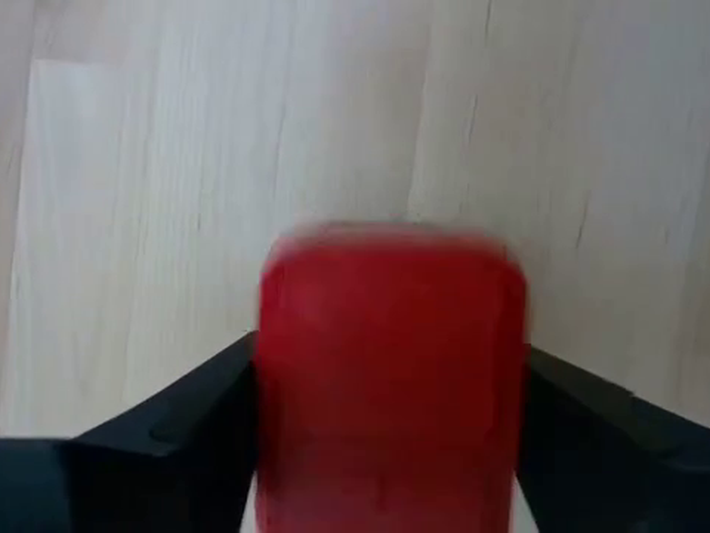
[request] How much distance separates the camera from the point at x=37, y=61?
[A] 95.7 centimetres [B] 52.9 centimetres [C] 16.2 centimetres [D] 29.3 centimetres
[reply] [C]
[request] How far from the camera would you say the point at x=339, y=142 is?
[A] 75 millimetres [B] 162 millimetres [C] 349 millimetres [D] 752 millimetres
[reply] [B]
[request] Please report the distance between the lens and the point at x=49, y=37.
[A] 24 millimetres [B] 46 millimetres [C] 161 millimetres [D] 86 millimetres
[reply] [C]
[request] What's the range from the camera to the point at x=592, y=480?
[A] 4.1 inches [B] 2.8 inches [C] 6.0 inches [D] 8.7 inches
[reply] [B]
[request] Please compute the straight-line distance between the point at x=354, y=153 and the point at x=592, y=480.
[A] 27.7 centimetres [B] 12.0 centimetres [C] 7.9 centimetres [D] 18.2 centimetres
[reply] [B]
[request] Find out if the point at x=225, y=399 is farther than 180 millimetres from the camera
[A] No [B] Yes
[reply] [A]
